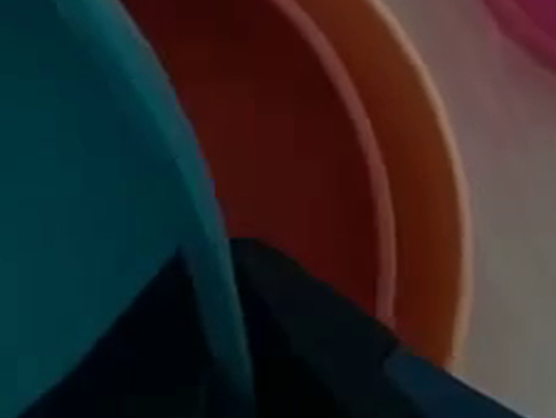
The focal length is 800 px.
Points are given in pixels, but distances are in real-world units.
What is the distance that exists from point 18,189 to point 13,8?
25mm

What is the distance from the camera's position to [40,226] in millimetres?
107

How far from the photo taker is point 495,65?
0.240 meters

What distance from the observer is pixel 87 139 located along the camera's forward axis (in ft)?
0.326

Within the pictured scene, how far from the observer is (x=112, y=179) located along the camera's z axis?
100 millimetres

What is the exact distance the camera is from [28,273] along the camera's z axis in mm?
111

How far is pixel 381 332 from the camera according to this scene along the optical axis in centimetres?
7.9

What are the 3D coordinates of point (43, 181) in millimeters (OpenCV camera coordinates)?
(-32, -4, 105)

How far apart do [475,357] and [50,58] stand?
0.558 feet

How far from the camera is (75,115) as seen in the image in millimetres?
99

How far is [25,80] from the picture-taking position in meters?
0.099

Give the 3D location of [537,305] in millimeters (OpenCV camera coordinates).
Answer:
(69, 25, 235)

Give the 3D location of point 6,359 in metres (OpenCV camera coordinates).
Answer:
(-0.040, 0.022, 0.116)

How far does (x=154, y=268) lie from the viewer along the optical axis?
4.03 inches
